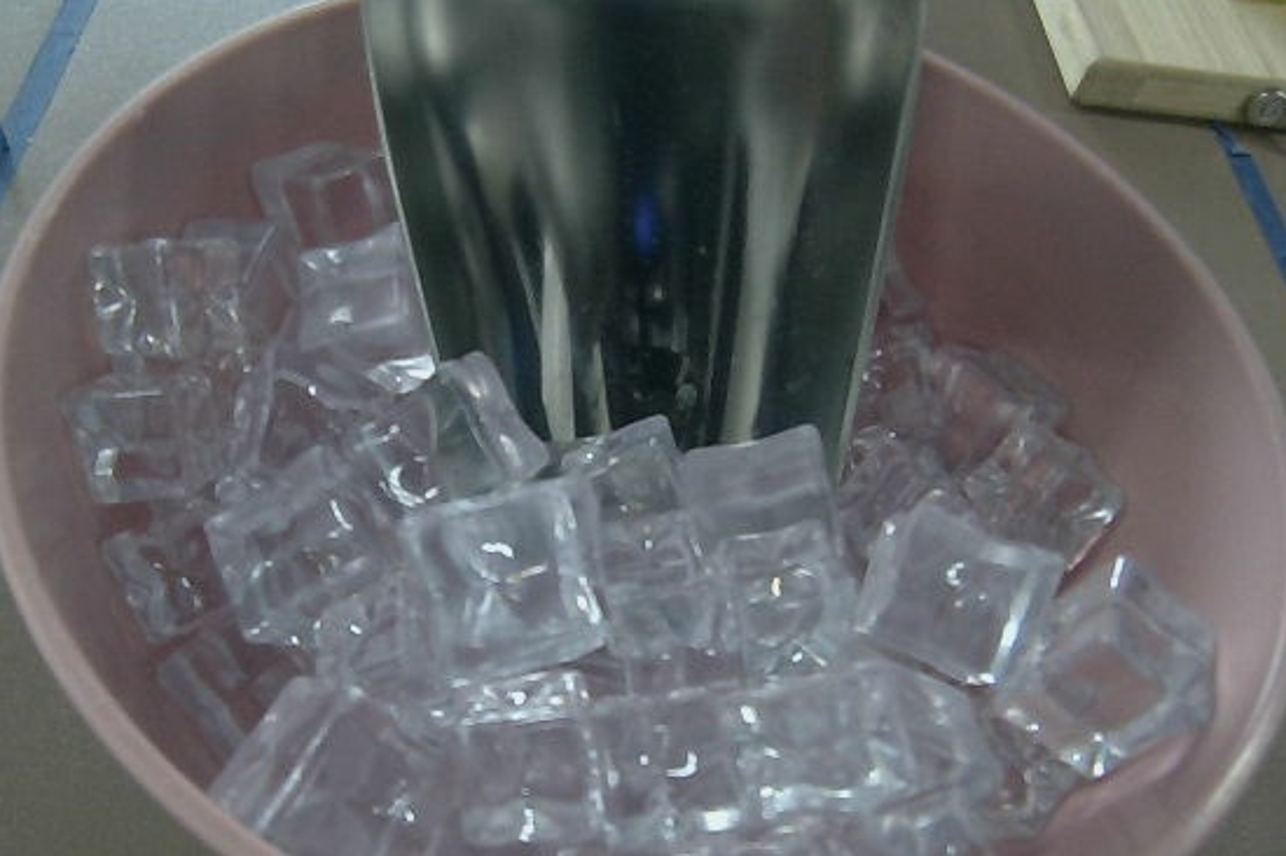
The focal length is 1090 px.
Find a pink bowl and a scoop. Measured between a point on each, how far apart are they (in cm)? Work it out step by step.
Pink bowl: at (1039, 258), depth ≈ 21.9 cm
Scoop: at (648, 253), depth ≈ 19.3 cm
Difference in the image plane ≈ 8.1 cm
Depth difference = 21.9 − 19.3 = 2.6 cm
Total distance = √(difference in the image plane² + depth difference²) = √(8.1² + 2.6²) = 8.5 cm
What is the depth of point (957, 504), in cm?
20.8
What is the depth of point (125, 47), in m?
0.34
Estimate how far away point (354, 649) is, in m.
0.18
